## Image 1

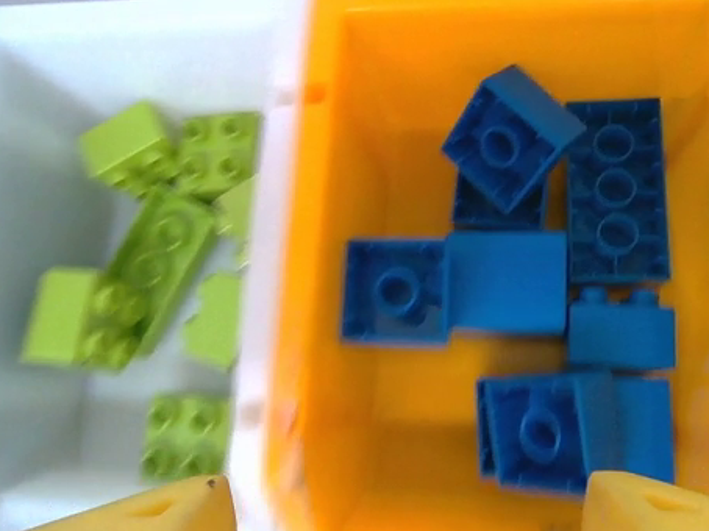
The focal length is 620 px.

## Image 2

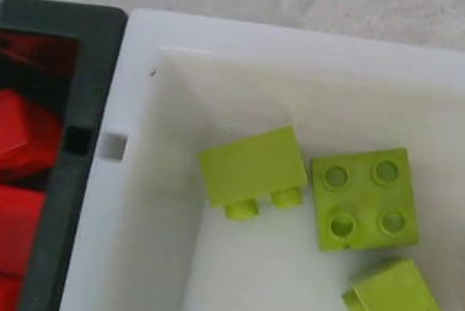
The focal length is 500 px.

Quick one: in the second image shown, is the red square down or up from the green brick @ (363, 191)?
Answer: Up.
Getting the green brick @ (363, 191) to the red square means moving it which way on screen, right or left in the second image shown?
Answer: Left.
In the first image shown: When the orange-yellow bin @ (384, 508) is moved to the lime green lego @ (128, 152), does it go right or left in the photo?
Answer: Left.
